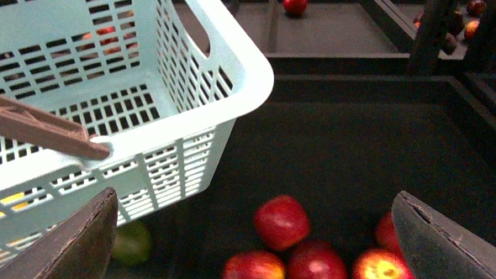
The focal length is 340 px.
<question>How far ahead of the fingertips, in the direction they point, is the basket at (209, 64) in millimeters? Number only.</question>
<answer>206</answer>
<question>Which way, and how far, should the hand shift sideways to be centered on the basket at (209, 64) in millimeters?</question>
<answer>24 left</answer>
